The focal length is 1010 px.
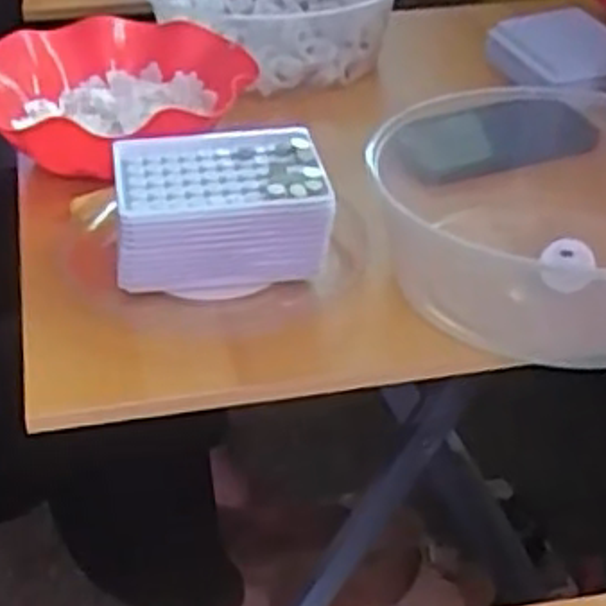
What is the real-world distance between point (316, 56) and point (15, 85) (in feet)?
0.94

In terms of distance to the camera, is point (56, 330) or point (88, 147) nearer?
point (56, 330)

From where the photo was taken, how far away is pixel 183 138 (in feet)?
2.25

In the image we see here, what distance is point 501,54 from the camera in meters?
1.09

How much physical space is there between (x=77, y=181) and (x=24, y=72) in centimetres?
21.4

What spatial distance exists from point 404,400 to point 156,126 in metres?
0.29

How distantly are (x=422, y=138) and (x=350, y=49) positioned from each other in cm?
15.2

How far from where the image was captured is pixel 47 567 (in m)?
1.12

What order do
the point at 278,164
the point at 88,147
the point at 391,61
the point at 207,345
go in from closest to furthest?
1. the point at 207,345
2. the point at 278,164
3. the point at 88,147
4. the point at 391,61

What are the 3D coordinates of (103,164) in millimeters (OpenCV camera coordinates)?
(-152, -105, 755)

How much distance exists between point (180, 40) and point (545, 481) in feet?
2.25

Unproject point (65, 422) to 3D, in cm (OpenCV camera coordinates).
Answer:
(-13.4, 6.7, 55.8)

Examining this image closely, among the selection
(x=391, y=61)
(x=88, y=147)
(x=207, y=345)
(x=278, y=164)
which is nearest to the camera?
(x=207, y=345)

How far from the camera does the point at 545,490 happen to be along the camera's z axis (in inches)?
48.62

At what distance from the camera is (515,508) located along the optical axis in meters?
1.24

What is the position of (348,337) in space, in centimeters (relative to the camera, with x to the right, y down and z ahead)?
(2.7, 2.1, 60.8)

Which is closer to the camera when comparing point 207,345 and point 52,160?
point 207,345

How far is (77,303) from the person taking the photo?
2.175 feet

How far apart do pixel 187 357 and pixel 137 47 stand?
48.1 cm

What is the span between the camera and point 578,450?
123.3 cm

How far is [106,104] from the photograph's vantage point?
892mm

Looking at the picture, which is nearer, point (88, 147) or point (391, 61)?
point (88, 147)

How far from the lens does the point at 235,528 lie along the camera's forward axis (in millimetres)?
1161
